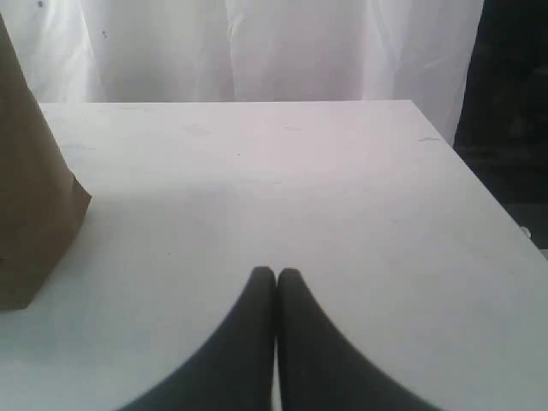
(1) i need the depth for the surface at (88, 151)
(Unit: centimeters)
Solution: 57.4 cm
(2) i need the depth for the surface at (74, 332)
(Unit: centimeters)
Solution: 32.4 cm
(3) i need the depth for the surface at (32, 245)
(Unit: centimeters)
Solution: 32.5 cm
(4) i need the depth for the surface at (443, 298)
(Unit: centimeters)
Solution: 34.6 cm
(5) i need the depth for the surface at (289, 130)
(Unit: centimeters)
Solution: 62.6 cm
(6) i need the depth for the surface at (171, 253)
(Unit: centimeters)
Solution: 39.6 cm
